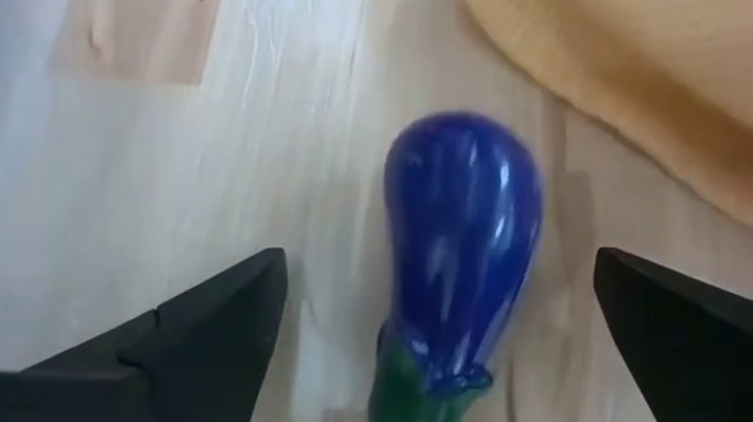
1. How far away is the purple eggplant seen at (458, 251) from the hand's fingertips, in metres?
0.016 metres.
